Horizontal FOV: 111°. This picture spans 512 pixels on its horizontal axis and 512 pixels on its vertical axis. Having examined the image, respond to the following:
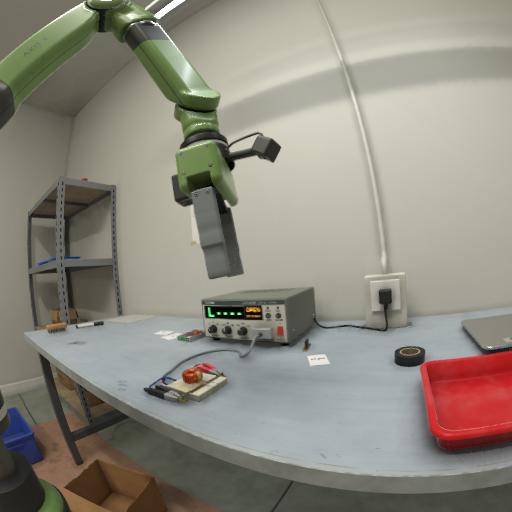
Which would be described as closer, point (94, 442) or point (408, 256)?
point (408, 256)

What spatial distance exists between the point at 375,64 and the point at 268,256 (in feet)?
2.834

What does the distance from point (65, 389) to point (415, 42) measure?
2849 mm

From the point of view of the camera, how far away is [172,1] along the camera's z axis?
616 millimetres

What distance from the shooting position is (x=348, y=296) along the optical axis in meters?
0.840

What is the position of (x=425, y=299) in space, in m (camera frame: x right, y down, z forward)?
(0.535, 0.137, 0.712)

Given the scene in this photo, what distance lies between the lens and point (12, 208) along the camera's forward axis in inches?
60.98

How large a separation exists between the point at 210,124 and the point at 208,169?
0.089 m

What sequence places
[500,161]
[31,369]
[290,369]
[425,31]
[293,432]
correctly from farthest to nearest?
1. [31,369]
2. [425,31]
3. [500,161]
4. [290,369]
5. [293,432]

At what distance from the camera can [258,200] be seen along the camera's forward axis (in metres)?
1.002

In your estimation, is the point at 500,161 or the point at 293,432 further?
the point at 500,161

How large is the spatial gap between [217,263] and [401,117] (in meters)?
0.857

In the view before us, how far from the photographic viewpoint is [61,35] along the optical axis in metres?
0.208

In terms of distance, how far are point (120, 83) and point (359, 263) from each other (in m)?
2.118

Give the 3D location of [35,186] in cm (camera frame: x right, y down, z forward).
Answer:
(-197.9, -62.4, 174.3)

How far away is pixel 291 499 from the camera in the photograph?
70.2 cm

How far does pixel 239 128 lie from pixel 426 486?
120.0cm

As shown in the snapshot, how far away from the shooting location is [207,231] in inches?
10.21

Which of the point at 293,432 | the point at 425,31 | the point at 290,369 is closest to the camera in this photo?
the point at 293,432

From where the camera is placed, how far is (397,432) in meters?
0.228

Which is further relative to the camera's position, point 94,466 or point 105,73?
point 105,73

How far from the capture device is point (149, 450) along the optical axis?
3.388 ft

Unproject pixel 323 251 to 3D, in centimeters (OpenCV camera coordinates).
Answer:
(22.9, -1.5, 88.1)
